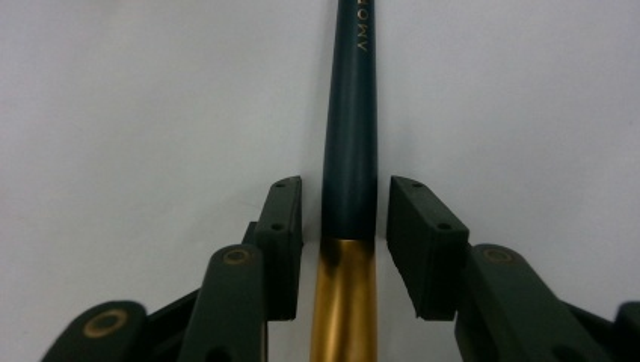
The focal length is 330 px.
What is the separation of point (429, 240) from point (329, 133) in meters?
0.041

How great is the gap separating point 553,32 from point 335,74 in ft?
0.248

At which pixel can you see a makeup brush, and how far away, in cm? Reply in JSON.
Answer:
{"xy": [349, 151], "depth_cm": 8.8}

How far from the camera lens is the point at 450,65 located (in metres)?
0.107

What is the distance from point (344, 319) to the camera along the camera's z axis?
0.083 metres

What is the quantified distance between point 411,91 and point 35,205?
0.434 ft

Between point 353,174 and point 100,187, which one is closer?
point 353,174

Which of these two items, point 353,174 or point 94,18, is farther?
point 94,18

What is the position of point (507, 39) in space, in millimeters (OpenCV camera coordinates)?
(61, -46, 106)

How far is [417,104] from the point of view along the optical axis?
108 mm

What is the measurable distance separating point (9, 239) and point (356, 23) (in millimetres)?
134

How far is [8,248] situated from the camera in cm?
11.1

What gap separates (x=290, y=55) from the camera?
4.23 inches

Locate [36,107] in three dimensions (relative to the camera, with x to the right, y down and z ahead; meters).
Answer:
(-0.095, -0.025, 0.109)

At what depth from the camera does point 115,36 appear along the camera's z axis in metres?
0.108

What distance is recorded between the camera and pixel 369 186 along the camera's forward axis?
0.087m

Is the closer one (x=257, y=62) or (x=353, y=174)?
(x=353, y=174)

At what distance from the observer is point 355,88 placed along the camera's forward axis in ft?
0.291
